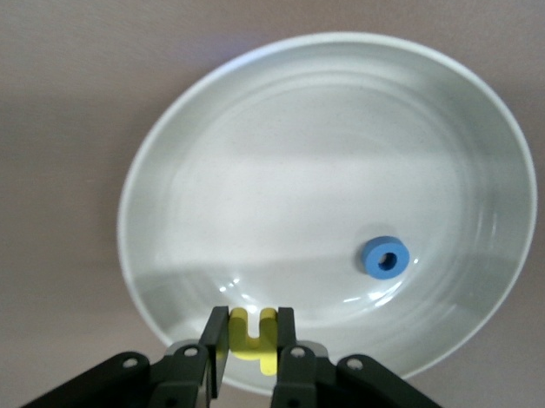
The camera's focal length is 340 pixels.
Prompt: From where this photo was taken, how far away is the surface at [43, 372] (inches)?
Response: about 8.9 inches

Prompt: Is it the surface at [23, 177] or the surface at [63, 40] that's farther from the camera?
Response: the surface at [23, 177]

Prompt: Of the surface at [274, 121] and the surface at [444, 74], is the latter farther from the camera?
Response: nope

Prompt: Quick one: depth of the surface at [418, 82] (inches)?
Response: about 5.5 inches

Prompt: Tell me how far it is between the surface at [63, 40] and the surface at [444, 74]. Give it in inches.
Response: about 6.3 inches

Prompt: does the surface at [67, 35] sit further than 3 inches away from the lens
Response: yep

